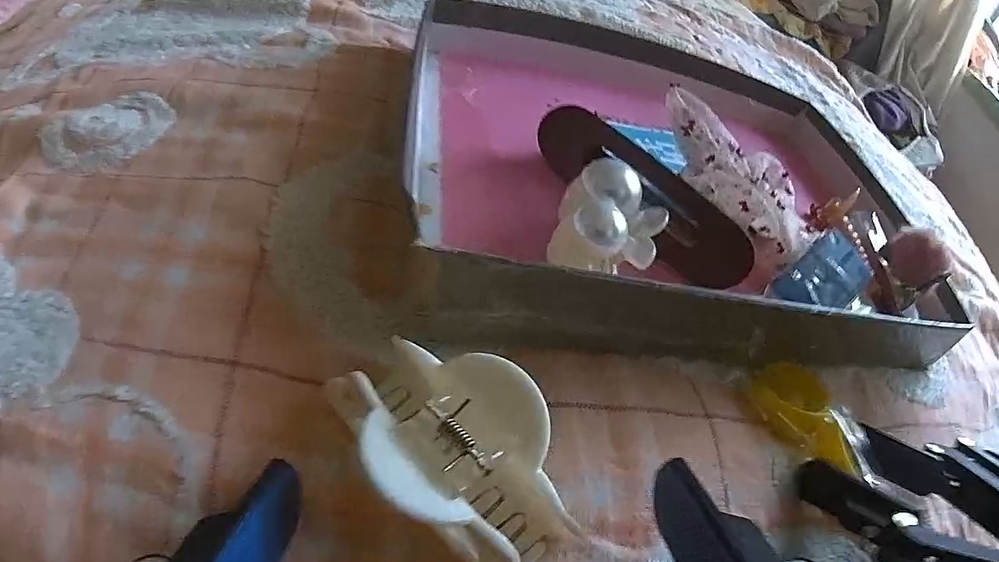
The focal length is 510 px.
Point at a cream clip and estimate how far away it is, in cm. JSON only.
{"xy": [454, 437], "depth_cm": 10.4}
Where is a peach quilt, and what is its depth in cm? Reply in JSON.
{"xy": [92, 292], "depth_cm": 13.7}
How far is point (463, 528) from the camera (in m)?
0.101
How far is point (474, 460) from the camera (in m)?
0.103
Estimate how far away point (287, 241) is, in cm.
16.6
